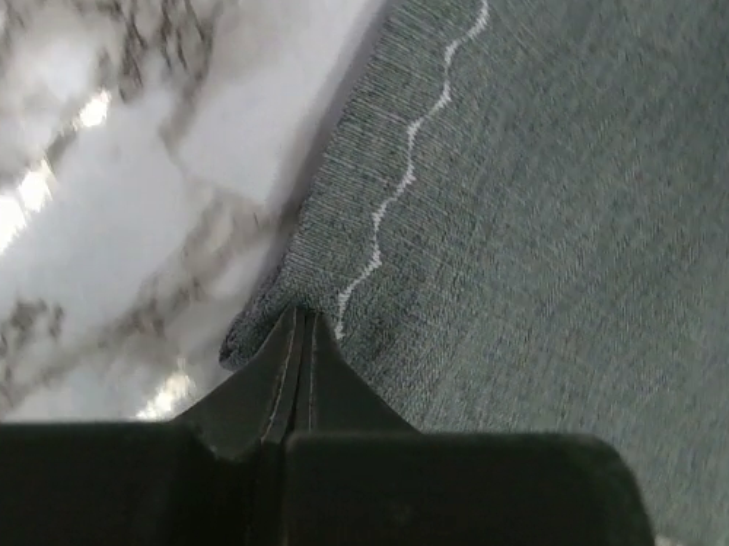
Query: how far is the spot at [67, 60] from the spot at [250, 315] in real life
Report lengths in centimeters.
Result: 8 cm
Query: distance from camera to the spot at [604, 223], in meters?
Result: 0.18 m
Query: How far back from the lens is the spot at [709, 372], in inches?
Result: 8 in
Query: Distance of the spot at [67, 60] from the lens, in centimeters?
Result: 12 cm
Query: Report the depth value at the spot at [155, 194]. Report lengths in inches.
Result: 5 in
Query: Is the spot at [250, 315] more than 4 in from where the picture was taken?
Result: yes
